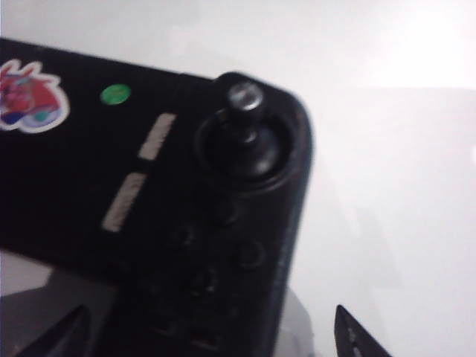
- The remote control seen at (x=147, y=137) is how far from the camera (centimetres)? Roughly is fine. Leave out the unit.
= 10
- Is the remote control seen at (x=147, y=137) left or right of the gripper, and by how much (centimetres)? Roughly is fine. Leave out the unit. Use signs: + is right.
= -2
